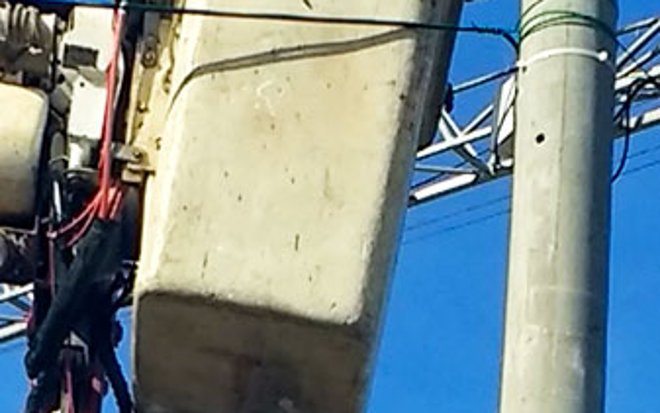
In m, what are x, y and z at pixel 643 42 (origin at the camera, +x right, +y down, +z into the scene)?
(2.74, -1.44, 25.84)

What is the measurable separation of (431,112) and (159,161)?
50 centimetres

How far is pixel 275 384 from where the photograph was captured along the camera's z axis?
5236 millimetres

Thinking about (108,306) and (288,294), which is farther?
(108,306)

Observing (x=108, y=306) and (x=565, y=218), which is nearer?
(x=565, y=218)

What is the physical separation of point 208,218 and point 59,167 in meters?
0.91

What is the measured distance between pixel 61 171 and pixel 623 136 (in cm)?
180

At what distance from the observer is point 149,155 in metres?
5.64

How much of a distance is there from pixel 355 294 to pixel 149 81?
2.86 feet

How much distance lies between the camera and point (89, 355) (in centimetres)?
606

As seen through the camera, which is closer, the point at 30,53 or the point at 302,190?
the point at 302,190

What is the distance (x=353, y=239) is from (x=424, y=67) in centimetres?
36

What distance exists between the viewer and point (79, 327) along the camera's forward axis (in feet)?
19.6

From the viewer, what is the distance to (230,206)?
5.07m

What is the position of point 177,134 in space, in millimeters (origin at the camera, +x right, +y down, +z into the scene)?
(-266, -126, 5150)

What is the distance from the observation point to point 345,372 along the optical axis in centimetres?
515

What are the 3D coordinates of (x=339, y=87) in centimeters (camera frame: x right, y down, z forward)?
(2, -21, 515)

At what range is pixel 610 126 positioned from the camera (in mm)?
4763

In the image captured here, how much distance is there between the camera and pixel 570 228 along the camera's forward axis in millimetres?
4648

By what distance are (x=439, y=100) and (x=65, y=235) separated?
2.98 ft

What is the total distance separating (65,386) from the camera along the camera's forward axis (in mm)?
6201
